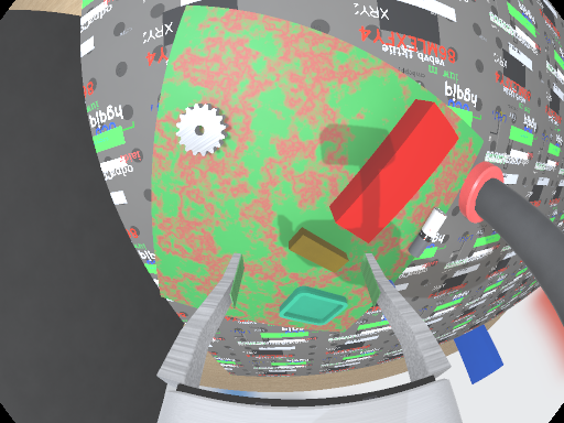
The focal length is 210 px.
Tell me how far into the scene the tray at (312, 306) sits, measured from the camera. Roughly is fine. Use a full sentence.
Looking through the camera, the tray at (312, 306) is about 32 centimeters away.
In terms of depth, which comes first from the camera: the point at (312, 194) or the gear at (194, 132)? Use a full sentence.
Between the point at (312, 194) and the gear at (194, 132), the one more in the foreground is the gear at (194, 132).
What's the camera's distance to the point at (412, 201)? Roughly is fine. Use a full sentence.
The point at (412, 201) lies at roughly 22 centimeters from the camera.
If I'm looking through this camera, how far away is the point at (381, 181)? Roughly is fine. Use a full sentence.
The point at (381, 181) lies at roughly 18 centimeters from the camera.
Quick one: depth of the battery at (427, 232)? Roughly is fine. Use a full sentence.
The range from the camera to the battery at (427, 232) is 23 centimeters.
